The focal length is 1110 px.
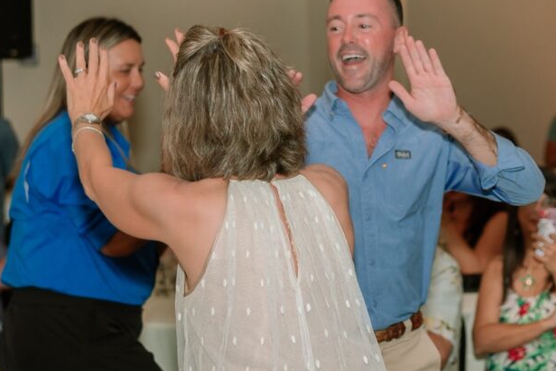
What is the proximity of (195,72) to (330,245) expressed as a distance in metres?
0.46

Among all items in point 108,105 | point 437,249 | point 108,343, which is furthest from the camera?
point 437,249

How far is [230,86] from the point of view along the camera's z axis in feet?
7.45

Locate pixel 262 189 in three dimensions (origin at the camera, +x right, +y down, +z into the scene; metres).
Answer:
(-0.03, 0.01, 2.28)

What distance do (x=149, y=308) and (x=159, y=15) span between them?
4.17 metres

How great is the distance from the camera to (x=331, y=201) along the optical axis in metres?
2.41

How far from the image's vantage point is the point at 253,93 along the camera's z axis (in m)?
2.28

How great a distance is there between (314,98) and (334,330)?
851mm

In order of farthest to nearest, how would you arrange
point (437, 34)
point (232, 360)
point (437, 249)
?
point (437, 34) > point (437, 249) > point (232, 360)

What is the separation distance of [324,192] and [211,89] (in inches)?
13.4

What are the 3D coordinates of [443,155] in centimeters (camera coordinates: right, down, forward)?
(46, -8, 311)

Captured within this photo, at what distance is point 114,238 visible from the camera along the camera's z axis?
126 inches

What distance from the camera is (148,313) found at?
4.76 m

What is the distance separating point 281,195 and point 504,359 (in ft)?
7.39

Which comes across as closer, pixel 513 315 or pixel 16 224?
pixel 16 224

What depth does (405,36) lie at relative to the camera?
9.86ft

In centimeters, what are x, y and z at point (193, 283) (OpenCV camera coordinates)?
(-17, 20, 228)

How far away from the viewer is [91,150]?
8.09 ft

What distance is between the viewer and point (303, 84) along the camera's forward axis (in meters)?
8.95

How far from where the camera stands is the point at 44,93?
8006 mm

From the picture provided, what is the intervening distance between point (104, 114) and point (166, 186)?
408 mm

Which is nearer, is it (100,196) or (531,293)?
(100,196)
